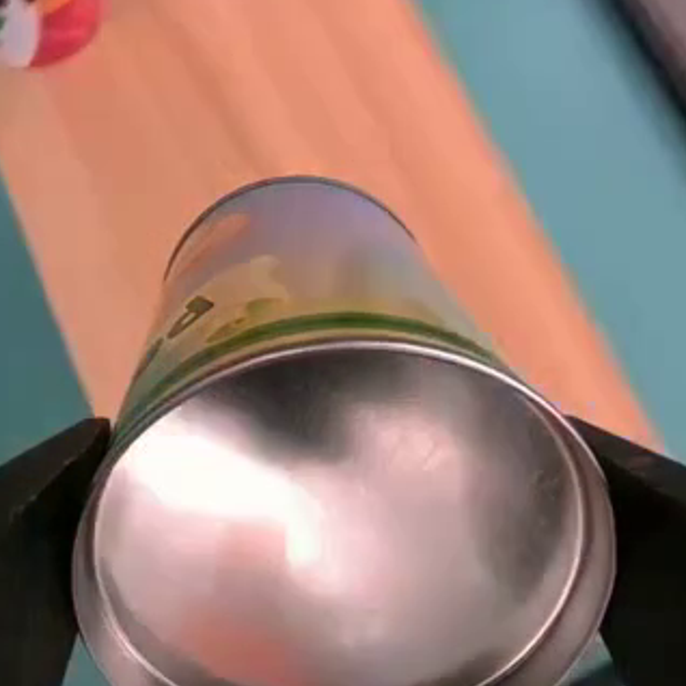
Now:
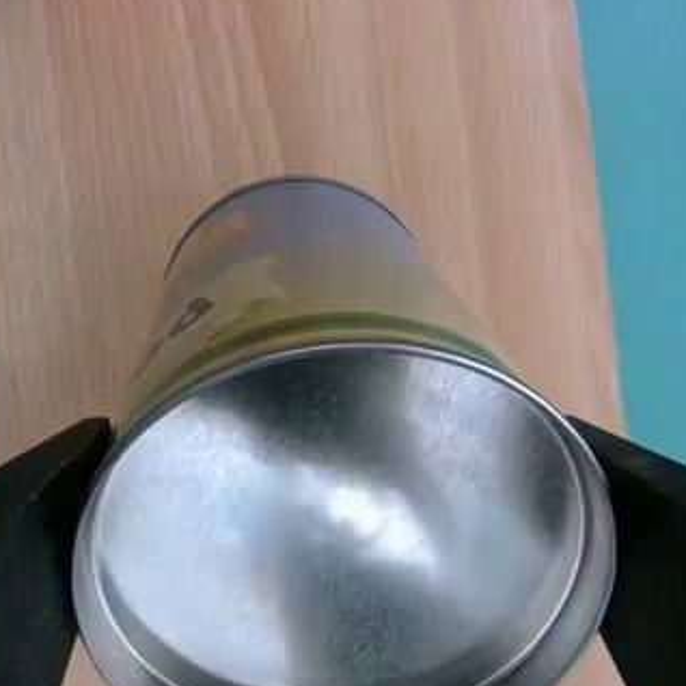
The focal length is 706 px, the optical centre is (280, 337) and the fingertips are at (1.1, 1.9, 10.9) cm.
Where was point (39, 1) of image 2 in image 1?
[42, 85]
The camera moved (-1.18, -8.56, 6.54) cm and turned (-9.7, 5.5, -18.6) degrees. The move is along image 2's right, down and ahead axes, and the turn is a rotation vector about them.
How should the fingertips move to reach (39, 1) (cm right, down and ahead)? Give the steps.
In image 1: (42, 85)
Lens distortion: small
Without the rotation = (42, 85) rotated by (9.7, -5.5, 18.6) degrees = (66, -155)
Parallax in y = -155 − 1 = -156 px
Pixels from centre = -155 − 337 = -492 px
Depth = (focal length × move down − pixels from centre × move ahead) ÷ parallax = (706 × (-8.56) − (-492) × 6.54) ÷ (-156) = (-6043.36 − (-3217.68)) ÷ (-156) = -2825.68 ÷ (-156) = 18.1 cm
Right of the camera = (x − centre x) × depth ÷ focal length = (39 − 280) × 18.1 ÷ 706 = -6.2 cm
Down from the camera = (y − centre y) × depth ÷ focal length = (1 − 337) × 18.1 ÷ 706 = -8.6 cm
From the fingertips = (right, down, depth) − fingertips = (-6.2, -8.6, 18.1) − (1.1, 1.9, 10.9) = (-7.3, -10.5, 7.2) cm
Would closing now pinch that exact spot? no
